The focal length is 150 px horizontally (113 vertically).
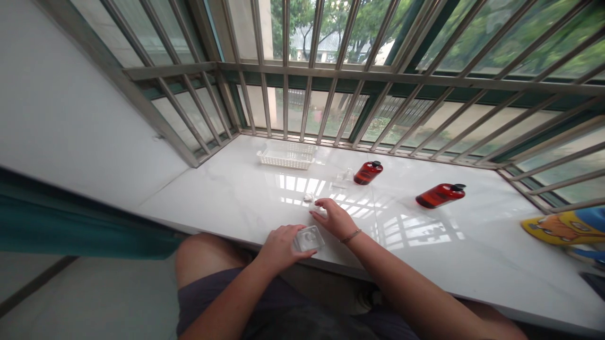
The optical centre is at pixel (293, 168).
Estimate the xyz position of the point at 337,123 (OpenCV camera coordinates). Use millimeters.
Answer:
(1434, -1926, 4744)

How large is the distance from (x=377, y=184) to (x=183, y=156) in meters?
1.055

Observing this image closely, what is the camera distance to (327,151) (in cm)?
89.0

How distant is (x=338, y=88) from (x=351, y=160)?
0.527m

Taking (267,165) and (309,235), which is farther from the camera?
(267,165)

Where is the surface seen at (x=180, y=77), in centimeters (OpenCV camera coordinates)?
(-38.8, -41.6, 50.3)

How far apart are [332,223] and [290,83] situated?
75.1 centimetres

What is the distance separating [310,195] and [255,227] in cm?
22.8

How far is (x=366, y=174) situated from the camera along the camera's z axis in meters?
0.593

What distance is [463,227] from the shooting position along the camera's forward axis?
0.862 m

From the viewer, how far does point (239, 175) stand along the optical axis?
1.074 meters

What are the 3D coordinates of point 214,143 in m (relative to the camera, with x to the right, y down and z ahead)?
(-0.427, -0.174, 0.795)

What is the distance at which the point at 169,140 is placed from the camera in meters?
0.539

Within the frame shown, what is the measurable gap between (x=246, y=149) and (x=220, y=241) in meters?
0.717

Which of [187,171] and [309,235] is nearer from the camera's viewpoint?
[309,235]

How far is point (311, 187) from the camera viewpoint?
1282mm

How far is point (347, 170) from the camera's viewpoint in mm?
546

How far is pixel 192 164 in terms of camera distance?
647 millimetres

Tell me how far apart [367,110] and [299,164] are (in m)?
0.471

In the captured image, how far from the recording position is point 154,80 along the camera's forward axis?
42.6cm
